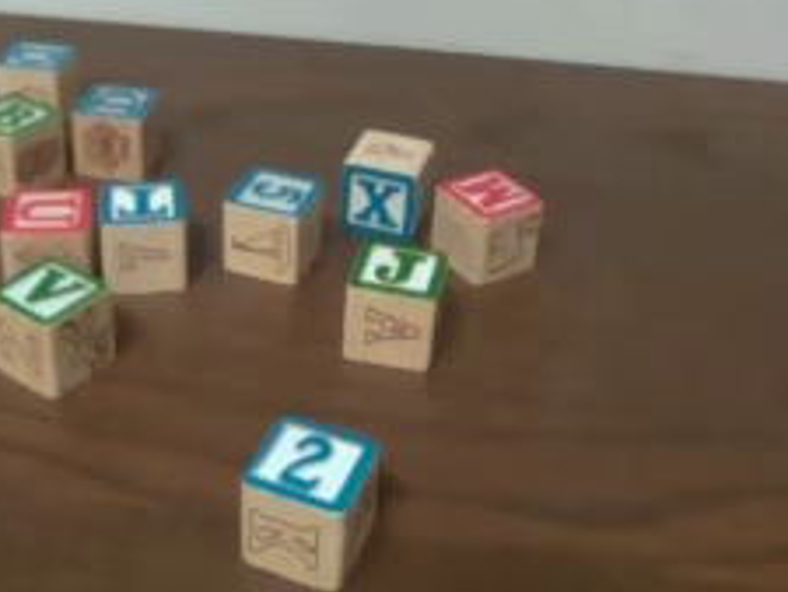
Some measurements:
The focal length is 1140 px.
If the photo were mistakenly rotated 180 degrees and then flipped top-to-bottom, which side of centre would the blue-faced cube near (271, 211) be on, left or right?
A. right
B. left
A

With the camera held level facing south, which way from centre lies the blue-faced cube near (271, 211), west or east?
A. west
B. east
B

